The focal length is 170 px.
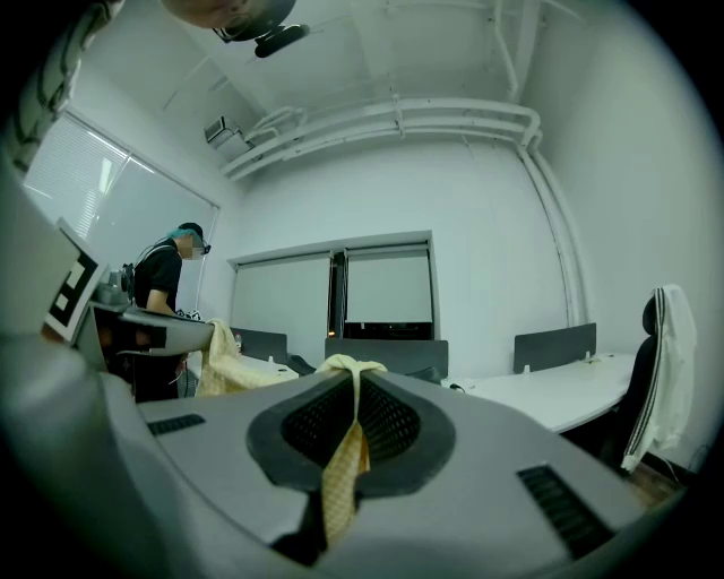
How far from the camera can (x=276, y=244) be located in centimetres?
152.6

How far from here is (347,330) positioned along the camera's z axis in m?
1.390

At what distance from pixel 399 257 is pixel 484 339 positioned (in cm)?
87.1

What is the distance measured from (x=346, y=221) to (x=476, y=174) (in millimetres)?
1207

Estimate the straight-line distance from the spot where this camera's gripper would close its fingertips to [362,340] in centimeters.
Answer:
100.8

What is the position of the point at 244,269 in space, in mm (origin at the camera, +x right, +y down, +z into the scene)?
(-1347, -189, 1761)

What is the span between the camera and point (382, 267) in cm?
139.4

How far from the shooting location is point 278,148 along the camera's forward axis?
5.110 feet

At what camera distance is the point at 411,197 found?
1.264 metres

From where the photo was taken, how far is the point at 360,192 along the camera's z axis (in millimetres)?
1396

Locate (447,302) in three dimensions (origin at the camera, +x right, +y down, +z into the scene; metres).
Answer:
(0.560, 0.107, 1.042)

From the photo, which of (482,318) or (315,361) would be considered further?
(315,361)

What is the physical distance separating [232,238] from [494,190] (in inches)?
108.84

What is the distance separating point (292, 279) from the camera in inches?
60.85

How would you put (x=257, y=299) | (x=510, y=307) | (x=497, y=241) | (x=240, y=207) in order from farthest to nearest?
(x=240, y=207) → (x=257, y=299) → (x=497, y=241) → (x=510, y=307)

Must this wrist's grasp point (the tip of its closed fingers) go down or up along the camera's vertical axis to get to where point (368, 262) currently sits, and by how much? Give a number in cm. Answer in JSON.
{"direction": "up", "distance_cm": 24.9}

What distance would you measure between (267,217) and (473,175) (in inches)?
80.49

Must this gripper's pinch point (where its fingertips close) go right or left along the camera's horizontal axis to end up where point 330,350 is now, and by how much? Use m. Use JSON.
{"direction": "left", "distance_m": 0.199}

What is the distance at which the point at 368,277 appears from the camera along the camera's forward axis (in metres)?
1.411

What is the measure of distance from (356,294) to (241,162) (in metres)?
1.962

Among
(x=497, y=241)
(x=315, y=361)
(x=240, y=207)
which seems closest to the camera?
(x=497, y=241)

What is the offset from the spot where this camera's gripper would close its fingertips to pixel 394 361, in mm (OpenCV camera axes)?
(209, 409, 884)

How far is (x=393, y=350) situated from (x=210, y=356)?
98.7cm

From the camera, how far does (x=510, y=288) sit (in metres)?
0.945

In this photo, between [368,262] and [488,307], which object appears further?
[368,262]

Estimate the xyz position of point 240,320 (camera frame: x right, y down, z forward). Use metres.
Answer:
(-1.331, 0.381, 1.643)
